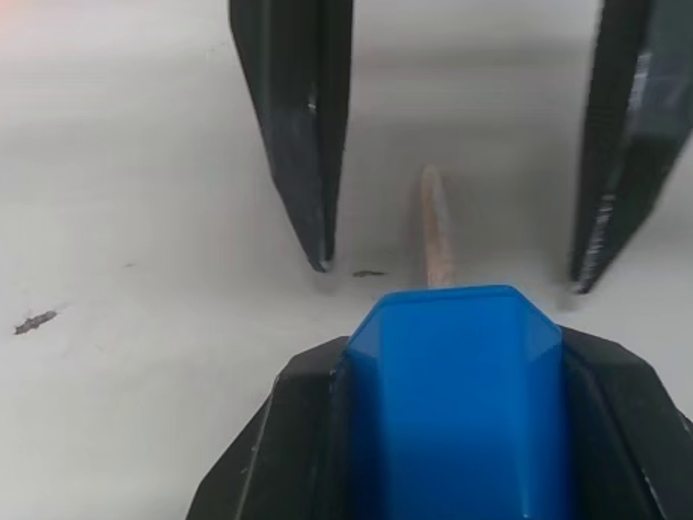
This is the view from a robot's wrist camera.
The spot at pixel (231,403) is at a depth of 4.0 inches.
The spot at pixel (613,234) sits deeper in the scene than the spot at pixel (653,439), by 1.2 inches.
In this image, the depth of the spot at pixel (363,351) is roughly 3.1 inches.
The direct distance between the spot at pixel (231,403) and the spot at pixel (613,234) works out to 2.7 inches.
